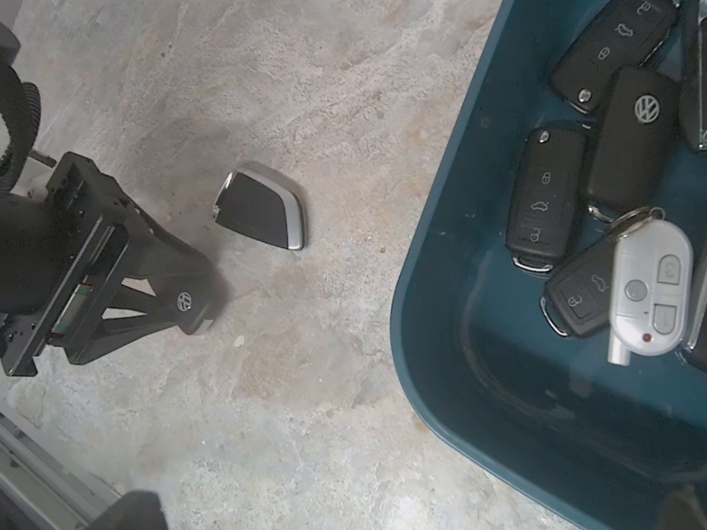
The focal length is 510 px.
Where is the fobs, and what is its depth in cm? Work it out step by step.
Pixel: (629, 134)
Edge pixels: (598, 131), (668, 151)
Span in the image = √((668 − 598)² + (151 − 131)²) = 73 px
Actual span ≈ 3.4 cm
Distance from the camera = focal length × actual span ÷ span in the image = 510 × 3.4 ÷ 73 = 23.8 cm
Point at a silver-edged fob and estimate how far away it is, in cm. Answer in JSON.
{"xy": [262, 216], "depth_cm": 34.3}
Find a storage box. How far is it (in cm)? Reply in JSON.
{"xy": [456, 180], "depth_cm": 24.1}
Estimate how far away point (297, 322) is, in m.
0.333
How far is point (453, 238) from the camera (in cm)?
25.5
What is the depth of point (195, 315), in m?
0.352
